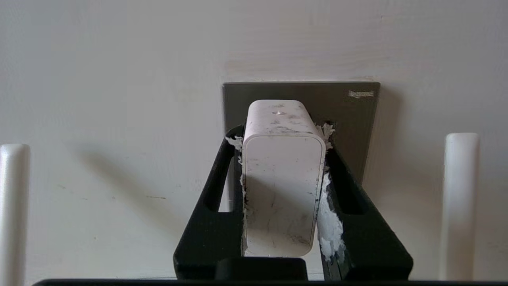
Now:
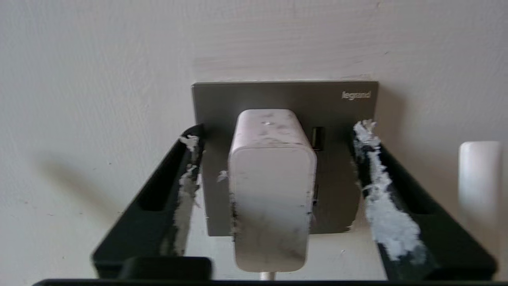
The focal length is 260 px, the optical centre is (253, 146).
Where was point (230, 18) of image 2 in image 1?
[255, 27]
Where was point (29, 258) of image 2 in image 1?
[64, 239]
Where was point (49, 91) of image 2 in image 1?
[91, 89]
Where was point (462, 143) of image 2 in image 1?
[449, 134]
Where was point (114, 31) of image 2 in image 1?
[152, 37]
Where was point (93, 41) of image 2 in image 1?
[133, 45]
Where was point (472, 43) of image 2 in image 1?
[458, 50]
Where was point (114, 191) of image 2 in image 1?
[146, 178]
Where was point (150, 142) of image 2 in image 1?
[180, 133]
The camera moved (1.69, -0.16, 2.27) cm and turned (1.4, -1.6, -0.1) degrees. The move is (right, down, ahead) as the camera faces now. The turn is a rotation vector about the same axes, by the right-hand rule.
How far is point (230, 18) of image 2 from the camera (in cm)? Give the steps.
Same point in image 1: (255, 27)
Lens distortion: small
With the camera's turn undone = (255, 27) rotated by (-1.4, 1.6, 0.1) degrees = (262, 35)
Disparity in x = 262 - 230 = 32 px
Pixels from centre = 262 - 253 = 9 px
Depth = (focal length × move right - pixels from centre × move ahead) / disparity = (260 × 1.69 - 9 × 2.27) / 32 = (439.4 - 20.43) / 32 = 418.97 / 32 = 13.1 cm
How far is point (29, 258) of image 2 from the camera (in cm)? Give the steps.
Same point in image 1: (64, 239)
Lens distortion: small
With the camera's turn undone = (64, 239) rotated by (-1.4, 1.6, 0.1) degrees = (73, 244)
Disparity in x = 73 - 29 = 44 px
Pixels from centre = 73 - 253 = -180 px
Depth = (focal length × move right - pixels from centre × move ahead) / disparity = (260 × 1.69 - (-180) × 2.27) / 44 = (439.4 - (-408.6)) / 44 = 848 / 44 = 19.3 cm
